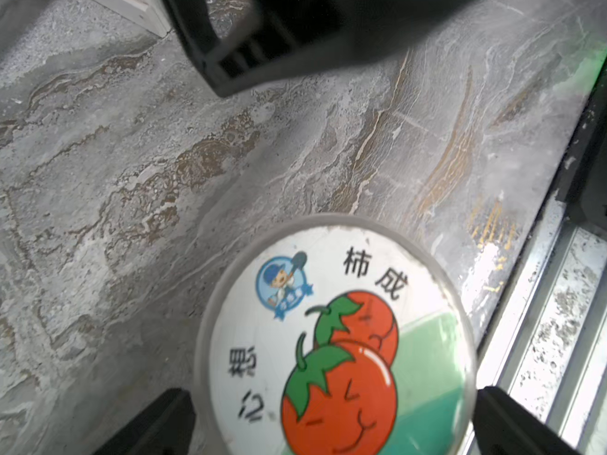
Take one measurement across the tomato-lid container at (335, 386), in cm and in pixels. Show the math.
True size ~ 8.3 cm
Edge pixels: (194, 365), (474, 370)
Size in the image = sqrt((474 - 194)**2 + (370 - 365)**2) = 280 px
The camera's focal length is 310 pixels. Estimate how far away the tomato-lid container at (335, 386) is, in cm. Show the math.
Distance from the camera = focal length * true size / size in the image = 310 * 8.3 / 280 = 9.2 cm
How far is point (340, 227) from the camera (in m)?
0.098
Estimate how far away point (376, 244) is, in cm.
9.6
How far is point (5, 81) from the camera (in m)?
0.212
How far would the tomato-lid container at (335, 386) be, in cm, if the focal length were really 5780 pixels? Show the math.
Distance from the camera = focal length * true size / size in the image = 5780 * 8.3 / 280 = 171.3 cm
